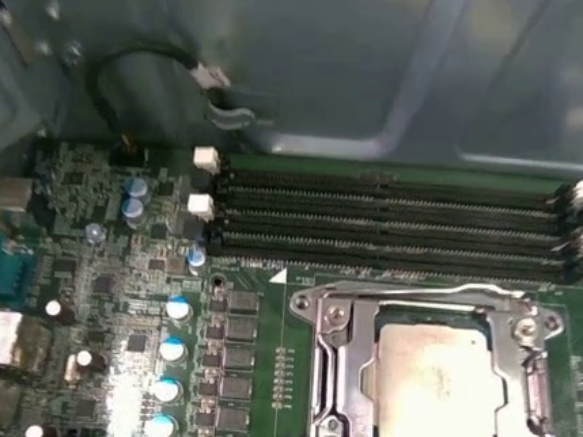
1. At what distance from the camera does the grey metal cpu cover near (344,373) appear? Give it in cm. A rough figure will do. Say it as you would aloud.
nineteen centimetres
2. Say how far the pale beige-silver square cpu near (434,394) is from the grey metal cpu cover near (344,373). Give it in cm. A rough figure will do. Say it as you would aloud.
three centimetres
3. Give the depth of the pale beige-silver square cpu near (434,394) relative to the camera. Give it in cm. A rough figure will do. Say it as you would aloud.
eighteen centimetres
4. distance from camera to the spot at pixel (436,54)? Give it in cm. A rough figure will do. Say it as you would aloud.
seventeen centimetres
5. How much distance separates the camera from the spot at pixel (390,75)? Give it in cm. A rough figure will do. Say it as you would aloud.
nineteen centimetres
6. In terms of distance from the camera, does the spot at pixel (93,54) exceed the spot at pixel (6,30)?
yes
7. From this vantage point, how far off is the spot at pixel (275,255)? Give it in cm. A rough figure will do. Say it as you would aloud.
twenty-one centimetres
